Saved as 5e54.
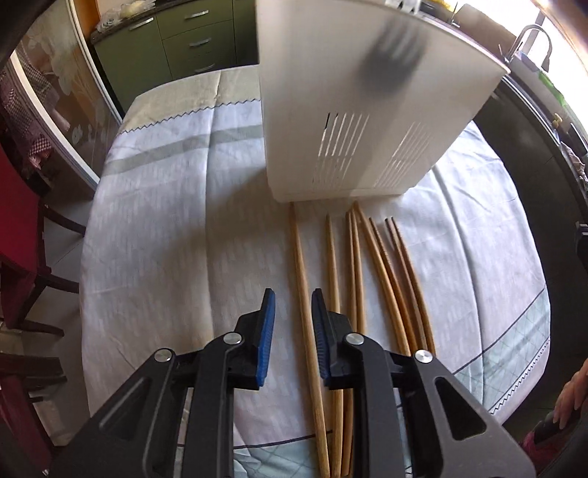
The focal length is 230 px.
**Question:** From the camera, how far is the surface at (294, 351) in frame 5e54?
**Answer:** 14.7 centimeters.

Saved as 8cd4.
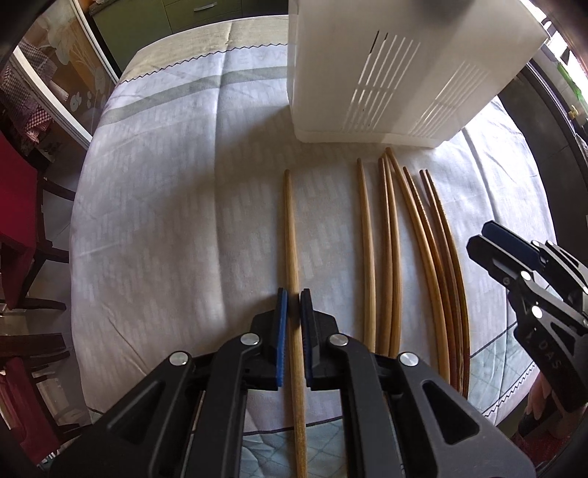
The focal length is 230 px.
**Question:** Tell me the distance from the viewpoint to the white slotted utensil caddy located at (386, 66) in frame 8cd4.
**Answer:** 7.9 centimeters.

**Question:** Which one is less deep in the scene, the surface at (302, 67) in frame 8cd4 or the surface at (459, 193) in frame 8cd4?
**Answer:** The surface at (302, 67) in frame 8cd4.

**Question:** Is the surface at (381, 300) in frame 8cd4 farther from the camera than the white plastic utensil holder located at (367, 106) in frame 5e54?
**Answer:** Yes.

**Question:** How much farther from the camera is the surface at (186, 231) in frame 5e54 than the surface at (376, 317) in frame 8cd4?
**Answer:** 4.6 centimeters.

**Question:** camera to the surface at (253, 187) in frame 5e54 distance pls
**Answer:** 19.2 centimeters.

